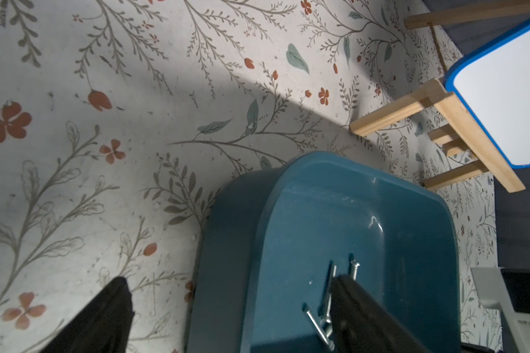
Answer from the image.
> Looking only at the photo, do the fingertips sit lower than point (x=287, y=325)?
no
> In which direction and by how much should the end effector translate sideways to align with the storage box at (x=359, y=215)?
12.7cm to the right
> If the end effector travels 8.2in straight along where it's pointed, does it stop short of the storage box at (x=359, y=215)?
no
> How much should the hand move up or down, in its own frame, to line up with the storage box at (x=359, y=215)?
8.2cm down
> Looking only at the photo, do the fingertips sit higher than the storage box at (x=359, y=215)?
no
